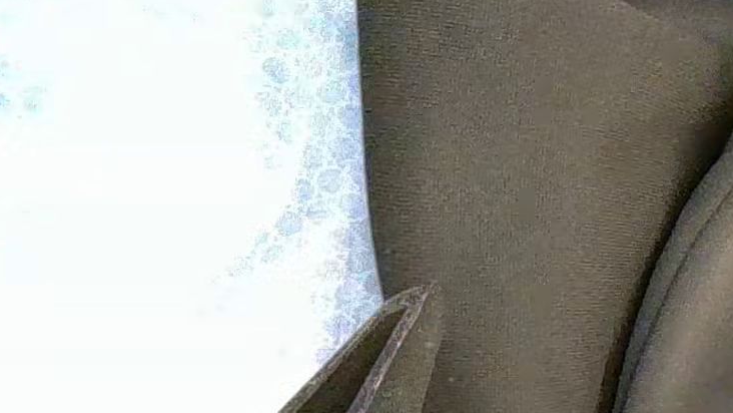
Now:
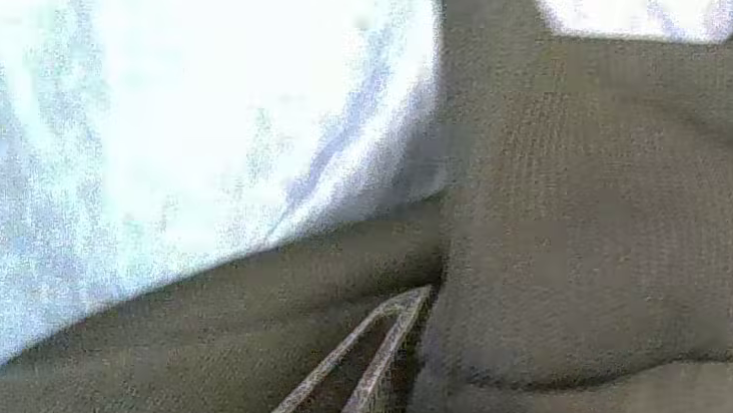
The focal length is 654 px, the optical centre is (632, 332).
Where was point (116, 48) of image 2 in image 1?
out of view
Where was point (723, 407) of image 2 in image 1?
out of view
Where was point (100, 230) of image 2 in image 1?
out of view
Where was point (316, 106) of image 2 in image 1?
out of view
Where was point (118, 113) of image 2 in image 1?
out of view
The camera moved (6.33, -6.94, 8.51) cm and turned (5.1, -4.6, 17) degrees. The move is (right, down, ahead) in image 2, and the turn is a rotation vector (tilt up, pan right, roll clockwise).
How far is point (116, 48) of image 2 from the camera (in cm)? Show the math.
Same point in image 1: out of view, so can't triangulate
Estimated depth ~ 11.6 cm
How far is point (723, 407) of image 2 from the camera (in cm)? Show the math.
Same point in image 1: out of view, so can't triangulate
Estimated depth ~ 14.3 cm
